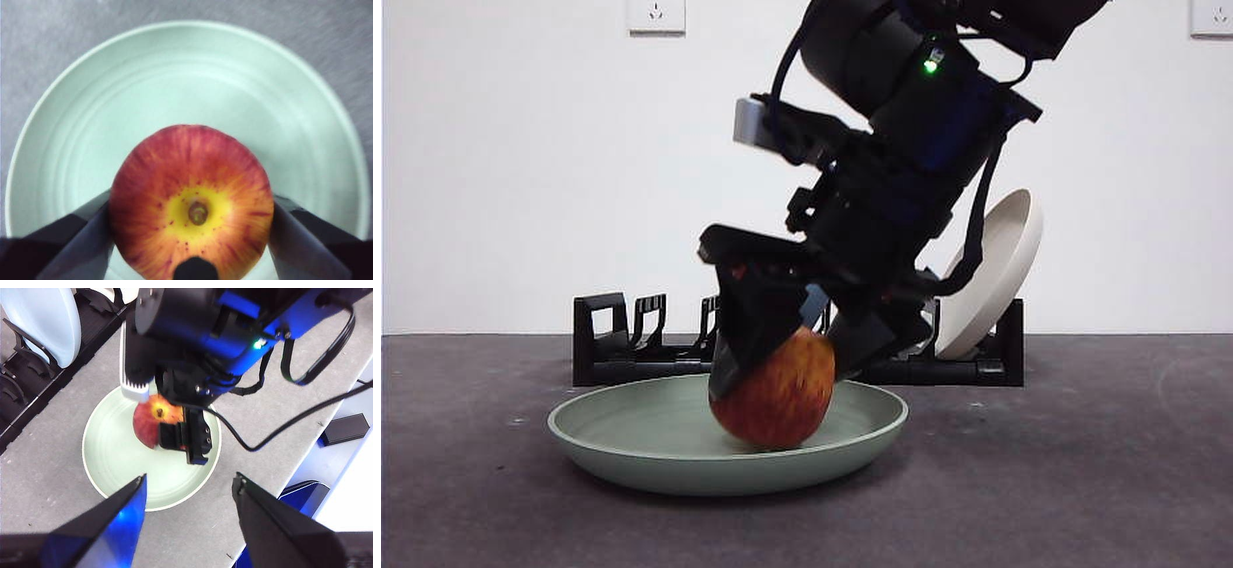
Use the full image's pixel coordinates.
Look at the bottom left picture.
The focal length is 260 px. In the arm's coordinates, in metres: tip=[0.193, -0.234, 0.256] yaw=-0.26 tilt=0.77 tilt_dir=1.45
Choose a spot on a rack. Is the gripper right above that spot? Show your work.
Rack: at (34, 387)
Where the gripper would land: (217, 524)
Error right in the picture ~ -0.290 m
Error up in the picture ~ 0.215 m
Picture right, in the arm's axes = (cos(yaw), sin(yaw)) = (cos(-0.26), sin(-0.26)) = (0.966, -0.257)
Picture up, in the arm's axes = (-sin(yaw), cos(yaw)) = (0.257, 0.966)
Move = error right * picture right + error up * picture up = -0.290 * (0.966, -0.257) + 0.215 * (0.257, 0.966) = (-0.225, 0.282) m
Goal = tip + move = (0.193, -0.234) + (-0.225, 0.282) = (-0.032, 0.048) m
Length of the move = sqrt((-0.225)**2 + 0.282**2) = 0.361 m
Lined up (within 0.02 m)? 0.361 >= 0.02, so no
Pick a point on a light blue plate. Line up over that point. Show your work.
Light blue plate: at (49, 320)
Where the gripper would land: (217, 524)
Error right in the picture ~ -0.249 m
Error up in the picture ~ 0.302 m
Picture right, in the arm's axes = (cos(yaw), sin(yaw)) = (cos(-0.26), sin(-0.26)) = (0.966, -0.257)
Picture up, in the arm's axes = (-sin(yaw), cos(yaw)) = (0.257, 0.966)
Move = error right * picture right + error up * picture up = -0.249 * (0.966, -0.257) + 0.302 * (0.257, 0.966) = (-0.163, 0.356) m
Goal = tip + move = (0.193, -0.234) + (-0.163, 0.356) = (0.030, 0.122) m
Length of the move = sqrt((-0.163)**2 + 0.356**2) = 0.392 m
Lined up before the move (within 0.02 m)? 0.392 >= 0.02, so no
